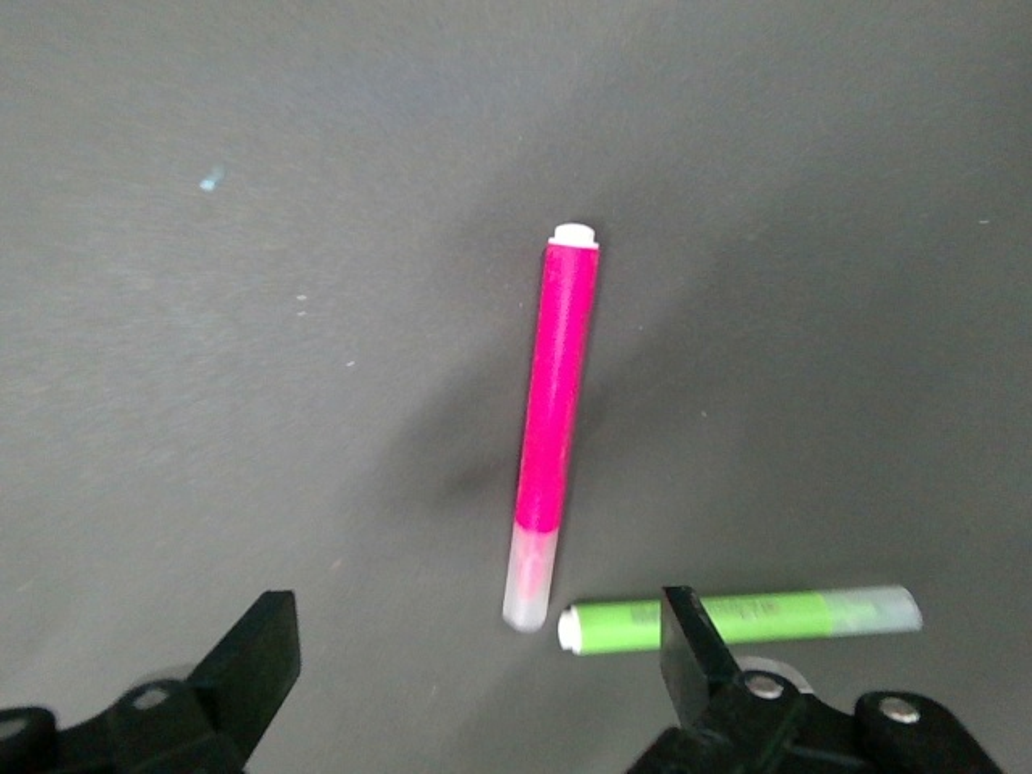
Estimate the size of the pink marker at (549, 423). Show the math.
Actual size ≈ 13.6 cm
Opposite edges: (522, 631), (575, 225)
Size in pixels = √((575 - 522)² + (631 - 225)²) = 409 px
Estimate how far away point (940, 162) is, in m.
0.20
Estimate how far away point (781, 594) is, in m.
0.23
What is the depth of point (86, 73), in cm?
17.2
